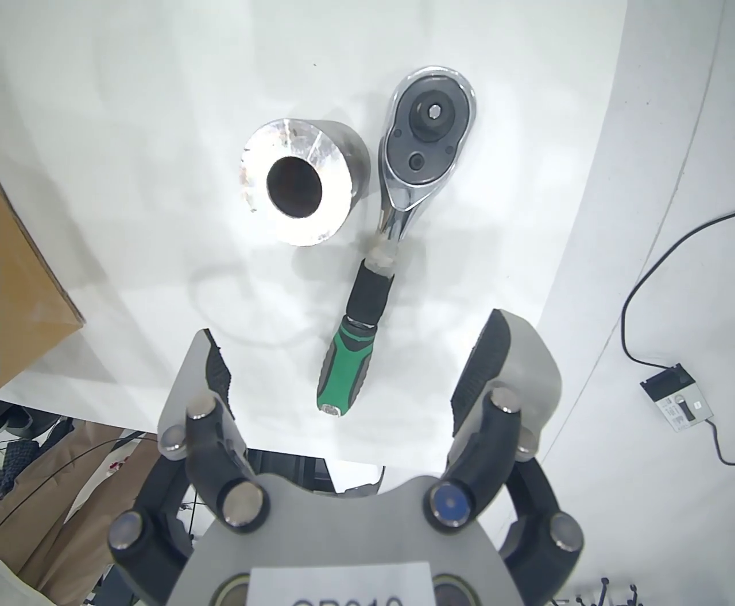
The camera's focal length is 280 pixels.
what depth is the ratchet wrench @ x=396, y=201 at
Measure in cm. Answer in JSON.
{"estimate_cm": 11.2}

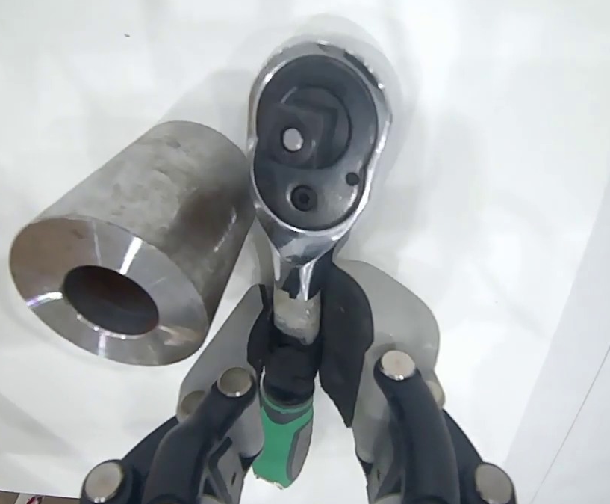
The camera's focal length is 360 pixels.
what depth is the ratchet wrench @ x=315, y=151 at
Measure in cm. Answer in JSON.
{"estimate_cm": 7.6}

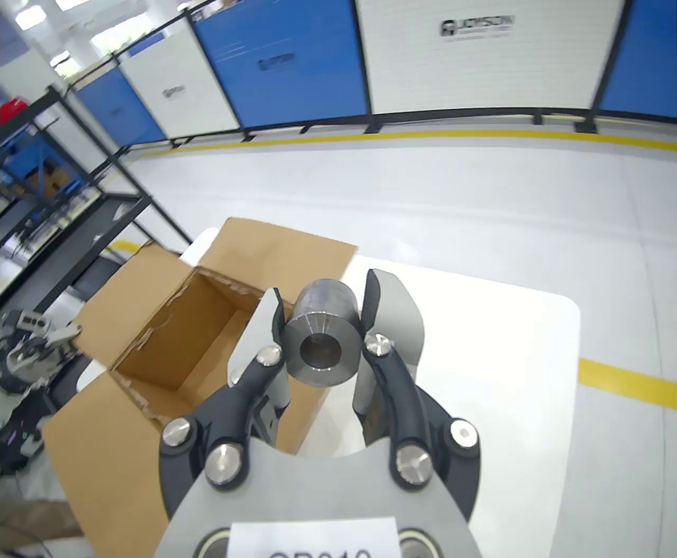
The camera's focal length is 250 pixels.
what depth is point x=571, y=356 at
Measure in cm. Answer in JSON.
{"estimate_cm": 37.7}

